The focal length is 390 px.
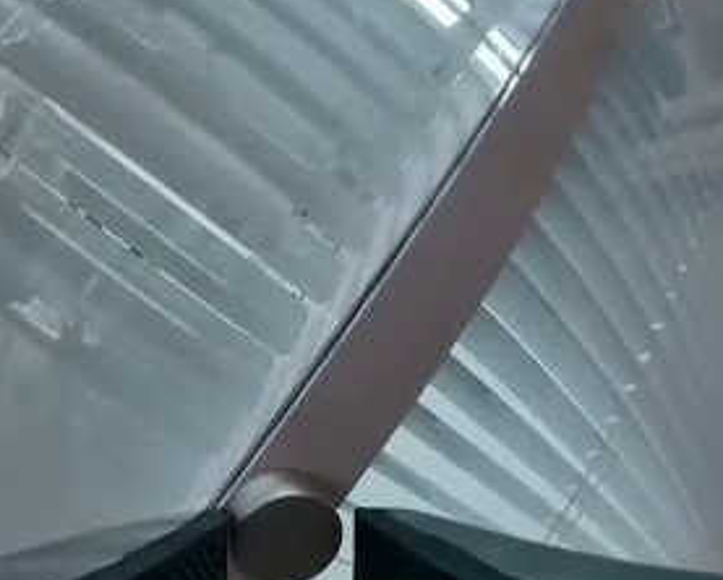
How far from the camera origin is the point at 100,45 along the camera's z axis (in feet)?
0.332

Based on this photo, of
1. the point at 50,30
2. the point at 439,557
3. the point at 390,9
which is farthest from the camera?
the point at 390,9

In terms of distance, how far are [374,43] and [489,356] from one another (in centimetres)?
13.8

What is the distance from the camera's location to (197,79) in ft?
0.373

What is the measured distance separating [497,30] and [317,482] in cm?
19.4

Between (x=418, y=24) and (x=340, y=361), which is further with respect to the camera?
(x=418, y=24)

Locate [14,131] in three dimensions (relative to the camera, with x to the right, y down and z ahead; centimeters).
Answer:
(-10.6, -5.3, 9.1)

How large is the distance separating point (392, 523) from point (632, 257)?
8.72 inches

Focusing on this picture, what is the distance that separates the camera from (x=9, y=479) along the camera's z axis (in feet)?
0.312

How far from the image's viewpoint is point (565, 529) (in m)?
0.217

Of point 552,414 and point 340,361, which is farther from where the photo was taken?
point 552,414

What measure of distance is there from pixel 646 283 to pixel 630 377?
5.9 cm

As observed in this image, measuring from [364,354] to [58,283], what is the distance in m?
0.097

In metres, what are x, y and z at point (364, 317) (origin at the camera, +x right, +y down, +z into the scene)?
(0.001, 0.007, 0.107)

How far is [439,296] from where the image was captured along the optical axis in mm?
114

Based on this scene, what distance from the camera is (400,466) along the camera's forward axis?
0.531 ft

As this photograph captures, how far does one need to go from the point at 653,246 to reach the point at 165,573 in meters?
0.297

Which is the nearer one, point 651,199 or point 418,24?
point 418,24

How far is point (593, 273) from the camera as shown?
207 millimetres

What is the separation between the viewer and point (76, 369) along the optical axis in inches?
4.15

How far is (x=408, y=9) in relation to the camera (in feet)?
0.471

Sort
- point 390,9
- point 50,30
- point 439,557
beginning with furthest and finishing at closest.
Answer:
point 390,9 > point 50,30 > point 439,557

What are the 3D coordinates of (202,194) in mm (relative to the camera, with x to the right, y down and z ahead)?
(-49, -31, 116)
